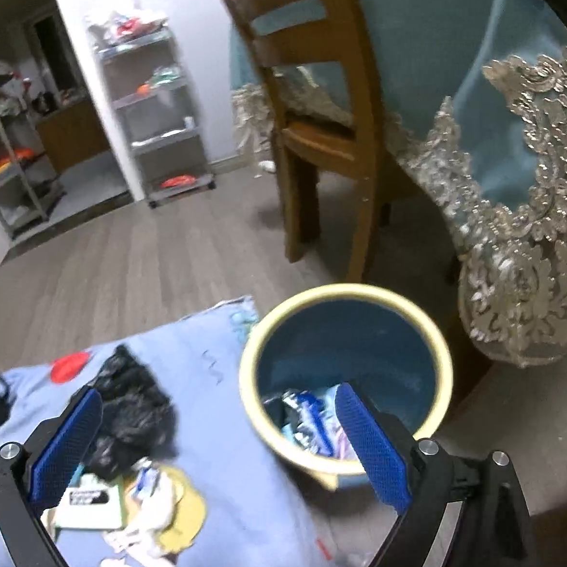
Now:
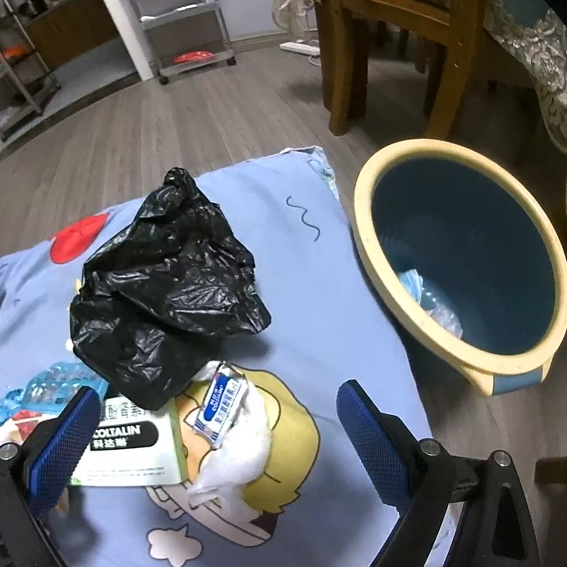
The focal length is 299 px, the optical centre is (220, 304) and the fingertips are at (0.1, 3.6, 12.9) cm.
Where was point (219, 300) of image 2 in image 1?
[144, 425]
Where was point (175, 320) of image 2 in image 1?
[117, 434]
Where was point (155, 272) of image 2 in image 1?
[110, 405]
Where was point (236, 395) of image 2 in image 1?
[152, 478]
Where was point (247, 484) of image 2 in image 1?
[161, 533]
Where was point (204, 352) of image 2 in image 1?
[138, 452]
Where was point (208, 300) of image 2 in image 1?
[138, 424]
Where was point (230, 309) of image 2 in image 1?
[150, 430]
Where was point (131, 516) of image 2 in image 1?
[91, 550]
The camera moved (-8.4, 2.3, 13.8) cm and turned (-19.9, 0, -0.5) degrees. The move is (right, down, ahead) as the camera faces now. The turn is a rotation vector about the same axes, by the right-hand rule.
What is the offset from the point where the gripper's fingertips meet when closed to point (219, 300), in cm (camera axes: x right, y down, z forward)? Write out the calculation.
Same point in image 1: (144, 425)
Lens distortion: too large to triangulate
Depth: about 17.8 cm
Right of the camera = (x - centre x) * depth / focal length = (219 - 220) * 17.8 / 299 = -0.1 cm
Down from the camera = (y - centre y) * depth / focal length = (300 - 304) * 17.8 / 299 = -0.2 cm
Offset = (right, down, depth) - fingertips = (-0.1, -0.2, 17.8) - (0.1, 3.6, 12.9) = (-0.2, -3.8, 4.9) cm
Between the fingers? no
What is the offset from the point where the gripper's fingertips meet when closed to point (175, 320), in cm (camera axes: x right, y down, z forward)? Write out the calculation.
Same point in image 1: (117, 434)
Lens distortion: too large to triangulate
Depth: about 17.7 cm
Right of the camera = (x - centre x) * depth / focal length = (175 - 220) * 17.7 / 299 = -2.7 cm
Down from the camera = (y - centre y) * depth / focal length = (320 - 304) * 17.7 / 299 = 0.9 cm
Offset = (right, down, depth) - fingertips = (-2.7, 0.9, 17.7) - (0.1, 3.6, 12.9) = (-2.8, -2.7, 4.8) cm
Between the fingers? no
